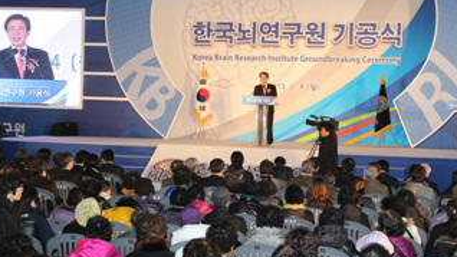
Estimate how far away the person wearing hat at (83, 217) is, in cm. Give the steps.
Edge pixels: (93, 197), (66, 233)
Actual size ≈ 32.8 cm
Apparent size = sqrt((93 - 66)^2 + (233 - 197)^2) = 45 px
Focal length ≈ 750 px
Depth = focal length * actual size / apparent size = 750 * 32.8 / 45 = 546.7 cm
